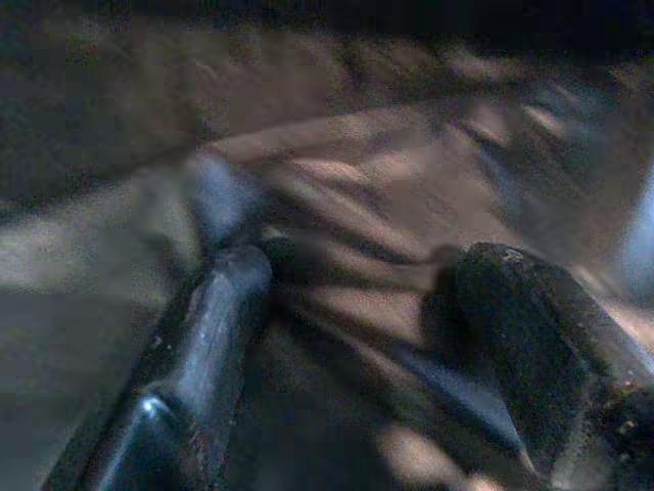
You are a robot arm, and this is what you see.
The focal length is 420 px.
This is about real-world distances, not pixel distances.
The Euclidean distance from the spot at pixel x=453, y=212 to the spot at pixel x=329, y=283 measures 1.7 in.
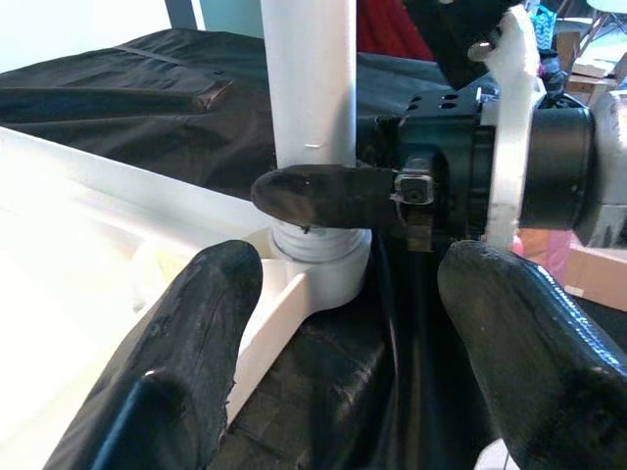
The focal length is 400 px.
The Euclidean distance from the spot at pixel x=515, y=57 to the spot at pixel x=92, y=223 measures 9.2 in.
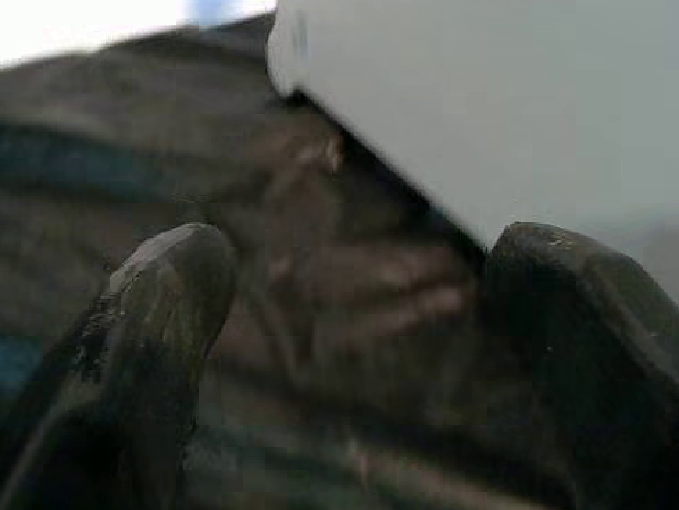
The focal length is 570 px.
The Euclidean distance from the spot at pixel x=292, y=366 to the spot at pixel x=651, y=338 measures 7.7 in.
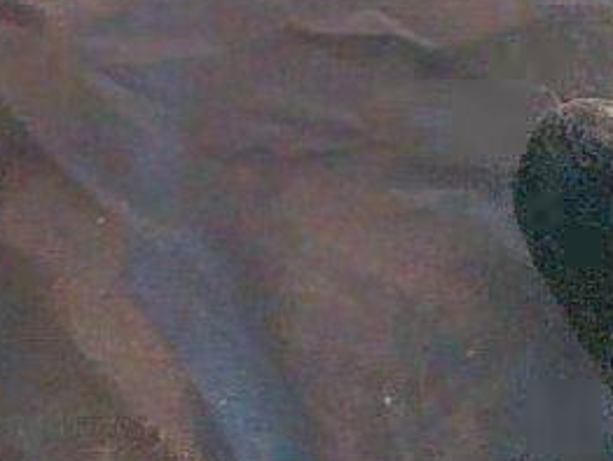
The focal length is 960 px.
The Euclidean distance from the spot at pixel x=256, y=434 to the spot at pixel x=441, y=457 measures 1.2 in.
